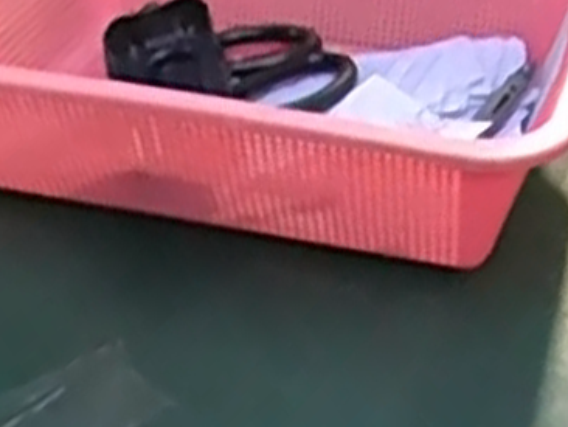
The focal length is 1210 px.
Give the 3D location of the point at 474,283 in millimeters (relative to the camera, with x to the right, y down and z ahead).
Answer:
(78, 29, 490)

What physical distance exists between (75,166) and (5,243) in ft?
0.15

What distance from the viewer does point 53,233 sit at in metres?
0.52

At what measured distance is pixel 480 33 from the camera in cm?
60.0

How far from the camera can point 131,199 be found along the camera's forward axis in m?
0.51

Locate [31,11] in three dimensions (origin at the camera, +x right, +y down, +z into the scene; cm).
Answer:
(-12.5, -10.0, 61.7)

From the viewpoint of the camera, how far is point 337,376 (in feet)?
1.47

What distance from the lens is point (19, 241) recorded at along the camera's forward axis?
51.7 centimetres

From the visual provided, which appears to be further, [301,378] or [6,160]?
[6,160]

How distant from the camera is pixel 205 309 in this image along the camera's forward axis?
47.4 centimetres

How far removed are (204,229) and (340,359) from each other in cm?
9.5

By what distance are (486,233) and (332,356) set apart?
0.08m

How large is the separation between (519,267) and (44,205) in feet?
0.68

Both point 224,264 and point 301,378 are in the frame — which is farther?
point 224,264

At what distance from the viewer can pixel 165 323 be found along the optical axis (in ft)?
1.54

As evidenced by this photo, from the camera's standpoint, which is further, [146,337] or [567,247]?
[567,247]

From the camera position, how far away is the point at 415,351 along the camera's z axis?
17.98 inches

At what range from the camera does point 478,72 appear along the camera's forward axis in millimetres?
559

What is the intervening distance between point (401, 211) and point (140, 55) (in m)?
0.17

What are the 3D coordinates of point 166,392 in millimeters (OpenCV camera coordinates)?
(-42, 65, 440)

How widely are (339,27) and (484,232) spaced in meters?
0.20
